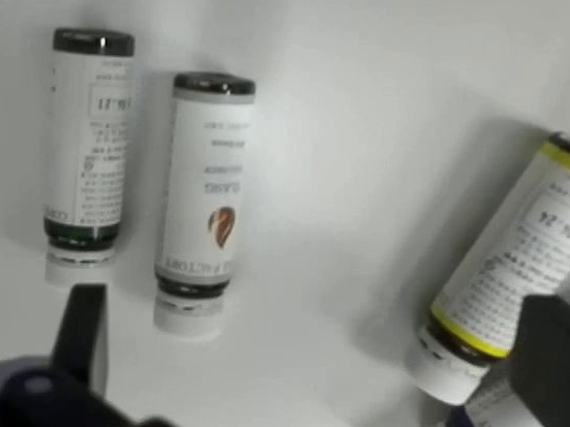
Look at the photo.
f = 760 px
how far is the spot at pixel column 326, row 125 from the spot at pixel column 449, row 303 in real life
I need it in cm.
6.2 cm
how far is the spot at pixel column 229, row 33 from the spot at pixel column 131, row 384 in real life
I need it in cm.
12.3 cm
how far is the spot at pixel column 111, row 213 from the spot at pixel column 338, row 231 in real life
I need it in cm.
7.1 cm
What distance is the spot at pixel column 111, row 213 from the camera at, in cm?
23.5 cm
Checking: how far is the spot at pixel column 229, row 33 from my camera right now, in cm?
22.7 cm
